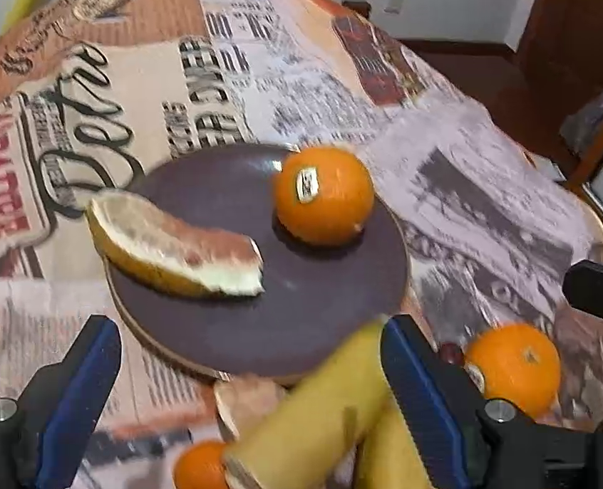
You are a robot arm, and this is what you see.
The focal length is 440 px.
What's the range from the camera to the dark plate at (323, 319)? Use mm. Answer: approximately 265 mm
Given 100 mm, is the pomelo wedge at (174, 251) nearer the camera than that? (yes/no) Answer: no
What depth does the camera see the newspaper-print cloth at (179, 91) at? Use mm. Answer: approximately 419 mm
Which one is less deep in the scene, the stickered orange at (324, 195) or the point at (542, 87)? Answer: the stickered orange at (324, 195)
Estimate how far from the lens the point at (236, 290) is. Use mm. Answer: approximately 250 mm
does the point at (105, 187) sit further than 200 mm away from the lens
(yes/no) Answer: yes
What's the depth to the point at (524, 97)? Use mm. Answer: approximately 1848 mm
